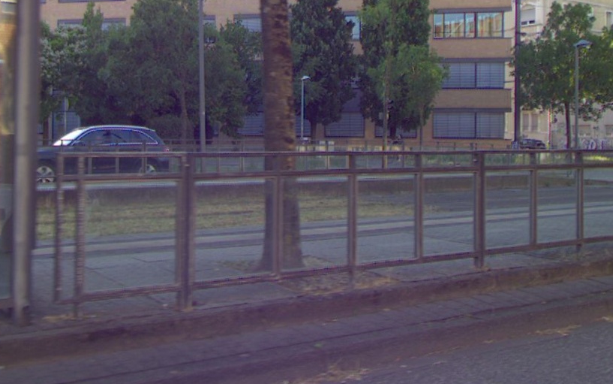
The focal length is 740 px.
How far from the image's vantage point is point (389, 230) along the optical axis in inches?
333

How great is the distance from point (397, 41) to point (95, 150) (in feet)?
120

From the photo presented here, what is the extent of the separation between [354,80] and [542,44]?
15.6 meters

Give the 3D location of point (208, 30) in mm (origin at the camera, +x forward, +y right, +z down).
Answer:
(30760, -4194, -6586)

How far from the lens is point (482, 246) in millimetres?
6621

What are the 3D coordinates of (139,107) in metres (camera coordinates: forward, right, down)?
(38.46, -8.97, -4.28)

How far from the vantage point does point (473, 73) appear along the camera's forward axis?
55.1m

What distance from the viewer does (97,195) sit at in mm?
14092

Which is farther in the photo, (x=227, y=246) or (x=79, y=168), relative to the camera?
(x=227, y=246)

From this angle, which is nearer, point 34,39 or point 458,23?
point 34,39

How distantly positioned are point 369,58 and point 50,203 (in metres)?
44.1

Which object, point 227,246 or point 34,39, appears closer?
point 34,39

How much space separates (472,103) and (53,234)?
175 ft

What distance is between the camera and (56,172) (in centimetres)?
420

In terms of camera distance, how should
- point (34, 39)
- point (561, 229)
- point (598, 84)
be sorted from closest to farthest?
point (34, 39) < point (561, 229) < point (598, 84)

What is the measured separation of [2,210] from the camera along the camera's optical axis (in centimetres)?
422

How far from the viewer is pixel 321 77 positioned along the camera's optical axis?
46.3 metres

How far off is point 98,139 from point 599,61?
3472cm

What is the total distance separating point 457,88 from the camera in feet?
181

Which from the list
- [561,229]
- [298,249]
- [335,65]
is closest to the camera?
[298,249]

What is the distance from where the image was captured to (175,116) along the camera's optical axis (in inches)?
1522

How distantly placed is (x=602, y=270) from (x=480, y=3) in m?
50.2

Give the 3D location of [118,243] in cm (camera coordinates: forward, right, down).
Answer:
(682, -176, 46)
